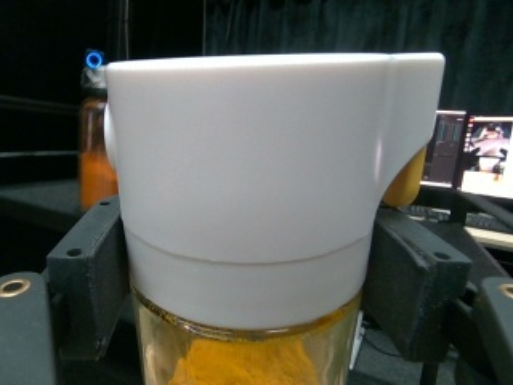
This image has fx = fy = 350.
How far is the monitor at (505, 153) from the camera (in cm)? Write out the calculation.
True size ≈ 32.7 cm
Edge pixels: (504, 197), (506, 115)
Size in pixels = √((506 - 504)² + (197 - 115)²) = 82 px
Depth = focal length · true size / size in pixels = 350 · 32.7 / 82 = 139.6 cm
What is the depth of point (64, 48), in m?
1.202
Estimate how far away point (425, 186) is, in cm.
156.6
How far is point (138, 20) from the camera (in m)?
1.370
